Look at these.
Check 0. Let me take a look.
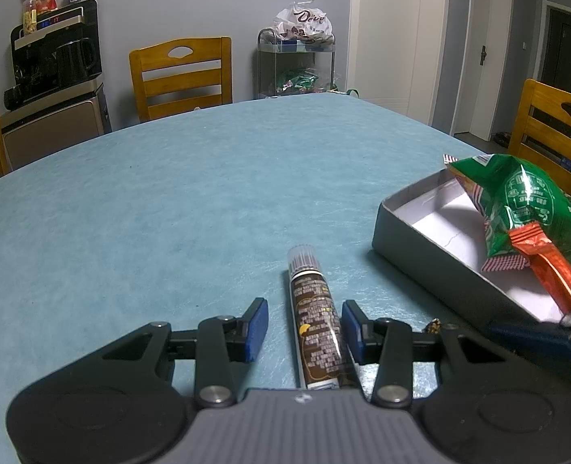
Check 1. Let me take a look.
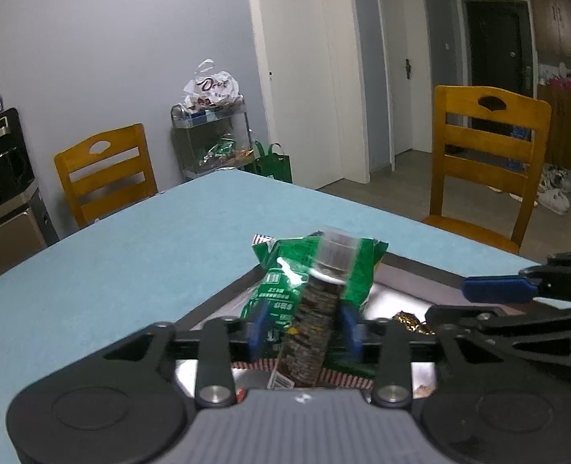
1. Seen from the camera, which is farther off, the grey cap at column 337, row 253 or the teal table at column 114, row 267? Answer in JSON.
{"result": "teal table"}
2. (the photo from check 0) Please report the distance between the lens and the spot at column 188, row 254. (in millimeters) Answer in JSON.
{"result_mm": 208}
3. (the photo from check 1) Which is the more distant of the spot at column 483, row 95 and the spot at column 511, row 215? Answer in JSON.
{"result": "spot at column 511, row 215"}
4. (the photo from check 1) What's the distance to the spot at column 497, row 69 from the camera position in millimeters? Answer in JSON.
{"result_mm": 2419}
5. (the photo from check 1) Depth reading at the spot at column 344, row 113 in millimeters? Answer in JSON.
{"result_mm": 2130}
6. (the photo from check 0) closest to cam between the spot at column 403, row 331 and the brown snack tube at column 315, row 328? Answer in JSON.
{"result": "spot at column 403, row 331"}
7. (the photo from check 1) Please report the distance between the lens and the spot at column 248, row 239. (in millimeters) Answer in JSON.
{"result_mm": 380}
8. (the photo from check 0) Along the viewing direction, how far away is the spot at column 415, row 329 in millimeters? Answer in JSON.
{"result_mm": 156}
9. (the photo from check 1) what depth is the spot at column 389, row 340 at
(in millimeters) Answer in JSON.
{"result_mm": 85}
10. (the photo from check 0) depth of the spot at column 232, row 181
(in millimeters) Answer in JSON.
{"result_mm": 290}
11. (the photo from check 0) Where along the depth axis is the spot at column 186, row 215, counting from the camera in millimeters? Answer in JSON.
{"result_mm": 246}
